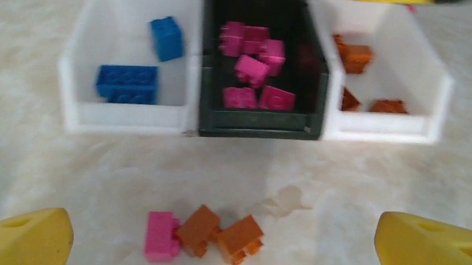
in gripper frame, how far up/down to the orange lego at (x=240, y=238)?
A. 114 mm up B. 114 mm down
B
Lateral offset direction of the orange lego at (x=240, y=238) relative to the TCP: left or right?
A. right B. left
A
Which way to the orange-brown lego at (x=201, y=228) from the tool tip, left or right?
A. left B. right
A
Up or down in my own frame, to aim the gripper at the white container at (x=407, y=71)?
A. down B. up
A
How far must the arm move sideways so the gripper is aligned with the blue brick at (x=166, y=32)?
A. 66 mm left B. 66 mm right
A
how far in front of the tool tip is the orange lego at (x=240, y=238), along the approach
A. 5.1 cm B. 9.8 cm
B
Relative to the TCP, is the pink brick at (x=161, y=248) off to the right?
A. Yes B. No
B
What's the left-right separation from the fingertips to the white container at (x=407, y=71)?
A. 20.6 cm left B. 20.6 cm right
B
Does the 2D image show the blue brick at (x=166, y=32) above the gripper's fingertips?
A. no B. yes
B
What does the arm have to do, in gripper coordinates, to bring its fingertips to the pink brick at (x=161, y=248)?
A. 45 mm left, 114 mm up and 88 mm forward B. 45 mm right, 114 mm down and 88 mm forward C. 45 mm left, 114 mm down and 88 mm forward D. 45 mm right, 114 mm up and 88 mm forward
C
